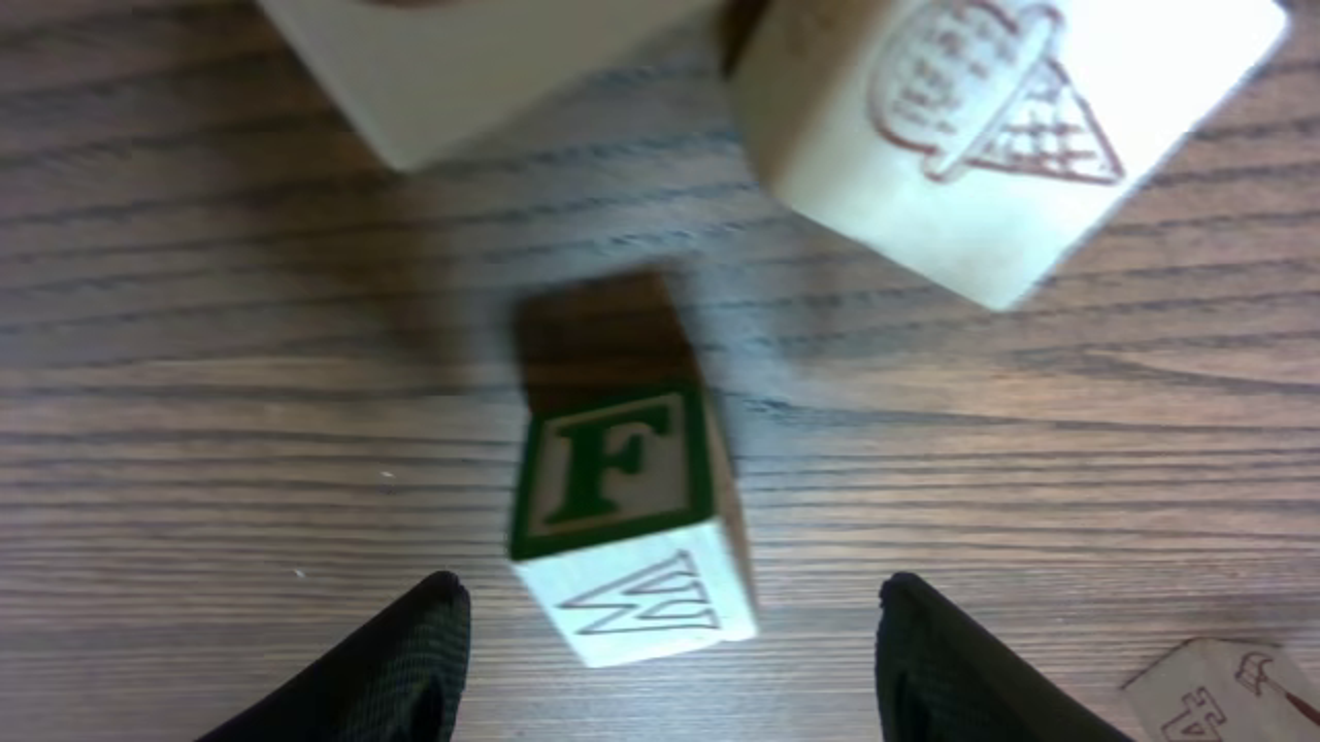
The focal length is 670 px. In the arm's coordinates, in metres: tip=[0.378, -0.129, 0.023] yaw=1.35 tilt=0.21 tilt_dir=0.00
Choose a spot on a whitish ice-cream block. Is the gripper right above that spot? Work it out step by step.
Whitish ice-cream block: at (960, 122)
Going straight down, the gripper lands at: (655, 609)
Error right in the image: about 0.023 m
Error up in the image: about 0.069 m
Image right, in the arm's axes = (cos(yaw), sin(yaw)) = (cos(1.35), sin(1.35)) = (0.219, 0.976)
Image up, in the arm's axes = (-sin(yaw), cos(yaw)) = (-0.976, 0.219)
Move = error right * image right + error up * image up = 0.023 * (0.219, 0.976) + 0.069 * (-0.976, 0.219) = (-0.062, 0.038) m
Target = tip + move = (0.378, -0.129) + (-0.062, 0.038) = (0.316, -0.091) m
Length of the move = sqrt((-0.062)^2 + 0.038^2) = 0.073 m
Lined up (within 0.02 m)? 0.073 >= 0.02, so no
